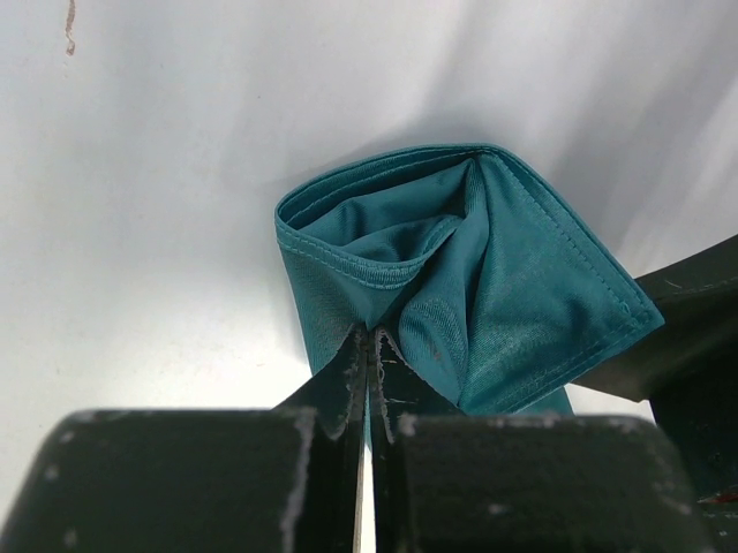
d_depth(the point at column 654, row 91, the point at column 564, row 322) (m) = 0.030
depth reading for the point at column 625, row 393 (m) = 0.154
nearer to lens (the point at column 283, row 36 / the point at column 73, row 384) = point at column 283, row 36
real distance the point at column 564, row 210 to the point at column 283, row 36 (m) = 0.099
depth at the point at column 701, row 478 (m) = 0.140
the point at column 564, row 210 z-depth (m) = 0.137
